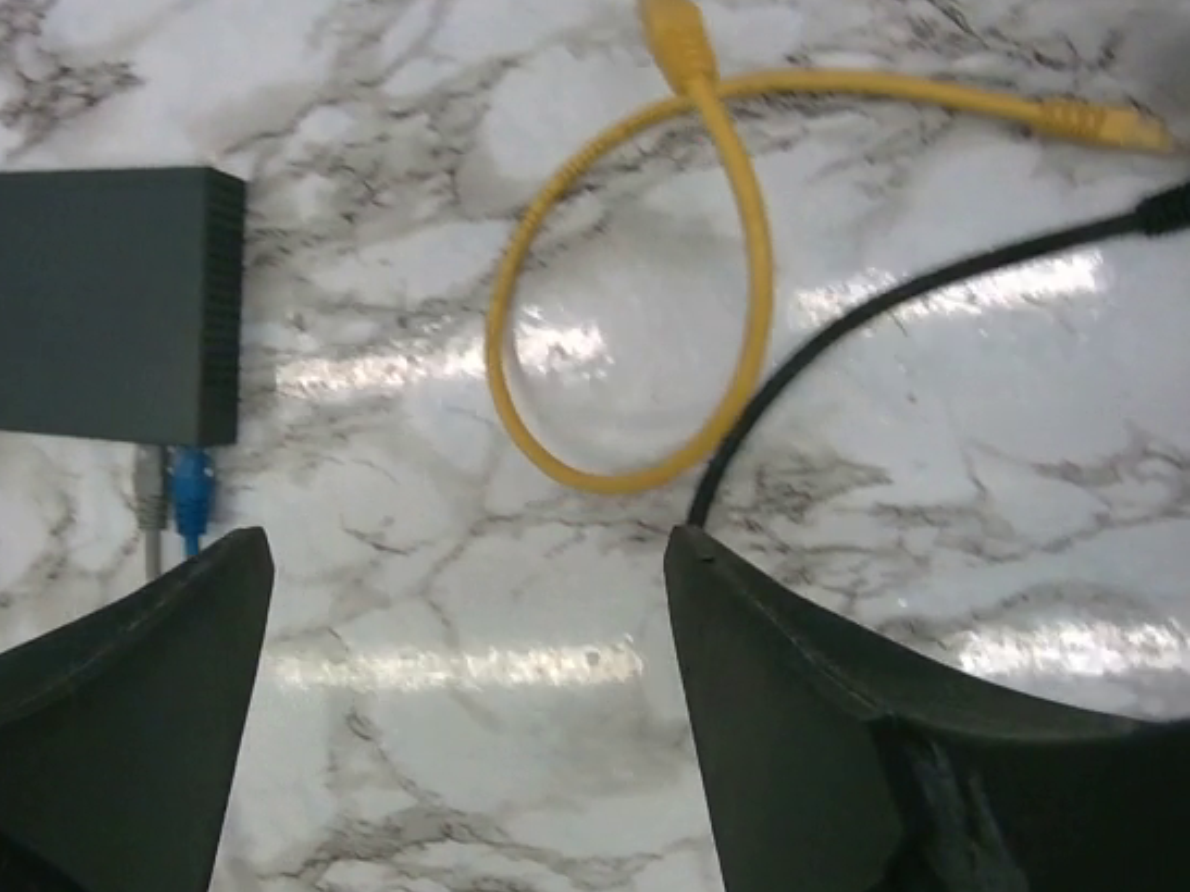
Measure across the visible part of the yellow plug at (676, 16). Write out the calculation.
Physical span ≈ 1.8 cm
Endpoints: (642, 27), (698, 9)
Span in pixels = sqrt((698 - 642)^2 + (27 - 9)^2) = 59 px
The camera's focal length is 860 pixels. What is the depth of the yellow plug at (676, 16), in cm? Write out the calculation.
Distance from the camera = focal length * physical span / span in pixels = 860 * 1.8 / 59 = 26.2 cm
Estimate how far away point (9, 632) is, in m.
0.364
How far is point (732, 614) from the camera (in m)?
0.111
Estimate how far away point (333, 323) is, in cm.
31.2
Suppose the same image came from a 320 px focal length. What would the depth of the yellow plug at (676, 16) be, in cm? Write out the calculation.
Distance from the camera = focal length * physical span / span in pixels = 320 * 1.8 / 59 = 9.8 cm
